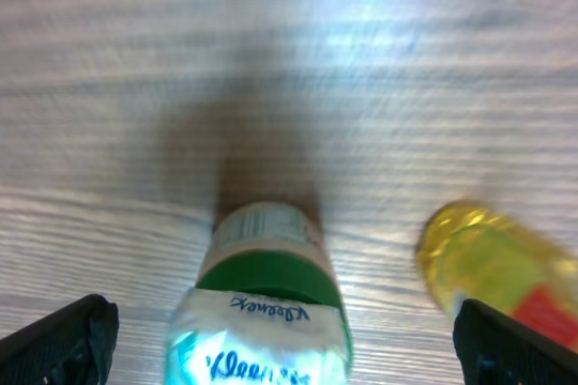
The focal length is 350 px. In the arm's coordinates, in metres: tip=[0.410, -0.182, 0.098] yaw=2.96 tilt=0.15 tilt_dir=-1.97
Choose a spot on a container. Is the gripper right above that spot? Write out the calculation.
Container: at (262, 289)
Where the gripper would land: (274, 253)
Offset right in the image ≈ -0.005 m
Offset up in the image ≈ -0.005 m
Image right, in the arm's axes = (cos(yaw), sin(yaw)) = (cos(2.96), sin(2.96)) = (-0.984, 0.181)
Image up, in the arm's axes = (-sin(yaw), cos(yaw)) = (-0.181, -0.984)
Move = offset right × image right + offset up × image up = -0.005 × (-0.984, 0.181) + (-0.005) × (-0.181, -0.984) = (0.006, 0.004) m
New position = tip + move = (0.410, -0.182) + (0.006, 0.004) = (0.416, -0.178) m
Distance to move = √(0.006² + 0.004²) = 0.007 m
Lined up (within 0.02 m)? 0.007 < 0.02, so yes
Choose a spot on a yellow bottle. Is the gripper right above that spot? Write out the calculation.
Yellow bottle: at (511, 283)
Where the gripper would land: (274, 253)
Offset right in the image ≈ 0.095 m
Offset up in the image ≈ -0.016 m
Image right, in the arm's axes = (cos(yaw), sin(yaw)) = (cos(2.96), sin(2.96)) = (-0.984, 0.181)
Image up, in the arm's axes = (-sin(yaw), cos(yaw)) = (-0.181, -0.984)
Move = offset right × image right + offset up × image up = 0.095 × (-0.984, 0.181) + (-0.016) × (-0.181, -0.984) = (-0.091, 0.033) m
New position = tip + move = (0.410, -0.182) + (-0.091, 0.033) = (0.319, -0.149) m
Distance to move = √((-0.091)² + 0.033²) = 0.097 m
Lined up (within 0.02 m)? 0.097 ≥ 0.02, so no
